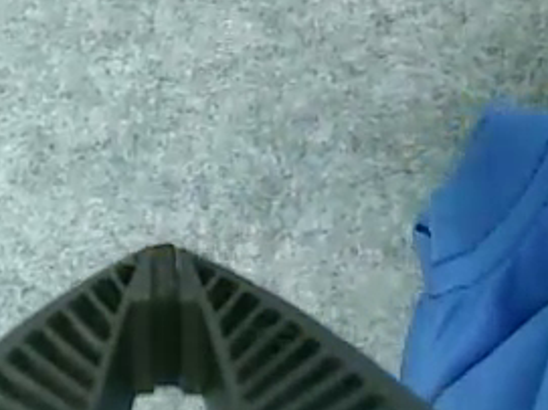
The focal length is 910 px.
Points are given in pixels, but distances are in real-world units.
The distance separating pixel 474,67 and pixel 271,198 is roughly 73mm.
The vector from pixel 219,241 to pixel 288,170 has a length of 30mm.
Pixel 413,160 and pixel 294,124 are 37mm apart.
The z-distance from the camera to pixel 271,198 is 276mm.
